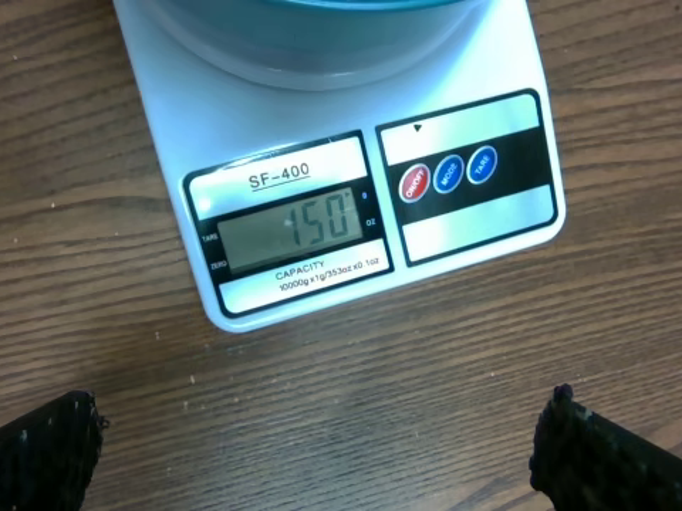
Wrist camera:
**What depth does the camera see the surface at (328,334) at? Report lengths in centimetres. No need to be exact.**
~20 cm

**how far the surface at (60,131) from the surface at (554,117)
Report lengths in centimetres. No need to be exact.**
~21 cm

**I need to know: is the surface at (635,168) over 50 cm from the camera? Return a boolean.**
False

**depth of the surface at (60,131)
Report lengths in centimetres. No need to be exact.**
~18 cm

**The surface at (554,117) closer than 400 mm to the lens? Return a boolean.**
True

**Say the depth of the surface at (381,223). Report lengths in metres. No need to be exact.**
~0.18 m

